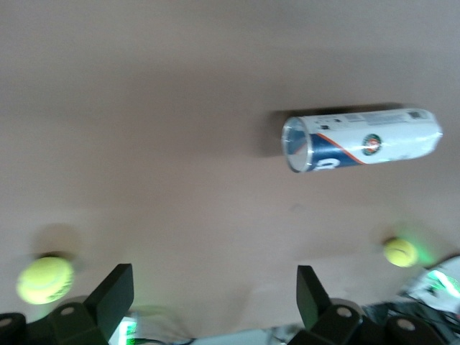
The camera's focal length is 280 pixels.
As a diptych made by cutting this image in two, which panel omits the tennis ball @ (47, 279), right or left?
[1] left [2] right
2
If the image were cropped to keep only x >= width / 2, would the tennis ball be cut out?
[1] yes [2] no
1
